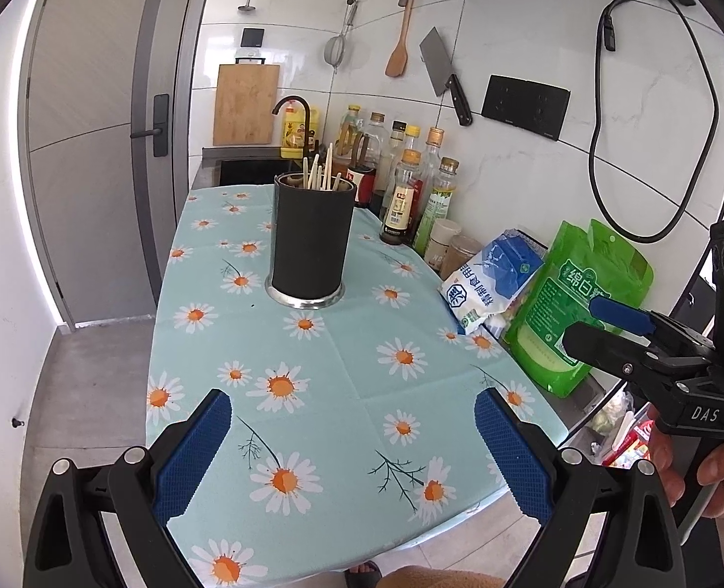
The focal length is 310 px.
Q1. Camera-wise, the black cylindrical utensil holder at (310, 240) or the cleaver at (444, 77), which is closer?
A: the cleaver B: the black cylindrical utensil holder
A1. B

Q2. What's the camera's distance to the surface at (110, 317)?
A: 51.0 inches B: 157.0 inches C: 275.6 inches D: 89.5 inches
A2. A

Q3. From where this photo was taken, how far away is the surface at (395, 518)?
A: 5.0 inches B: 8.2 inches C: 3.1 inches
A3. B

Q4. Measure how much further back the blue-white salt bag at (490, 283) is relative to the green sugar bag at (576, 303).
A: 3.1 inches B: 6.8 inches C: 4.6 inches
A4. C

Q5. I'd like the distance from the camera to the daisy tablecloth at (344, 372).
A: 13.2 inches B: 6.6 inches
A5. A

Q6. Need the camera-distance difference: the surface at (287, 61) minus the surface at (282, 510).
A: 30.5 inches B: 21.7 inches C: 42.9 inches
A6. A

Q7. Would you say the surface at (101, 233) is behind the surface at (197, 458), depth-wise, from the camera's view?
A: Yes B: No
A7. A

